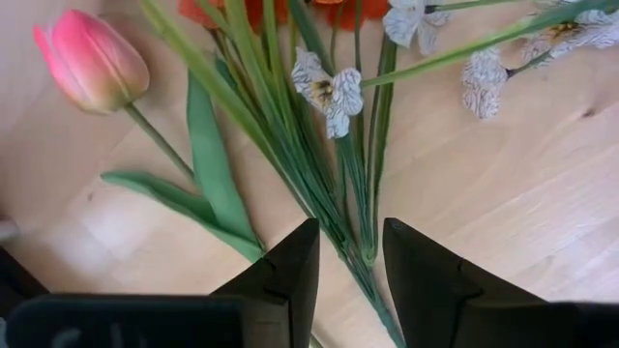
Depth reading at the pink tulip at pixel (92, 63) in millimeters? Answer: 127
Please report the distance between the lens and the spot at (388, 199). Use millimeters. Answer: 158
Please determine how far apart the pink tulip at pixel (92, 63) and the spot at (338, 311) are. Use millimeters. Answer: 169
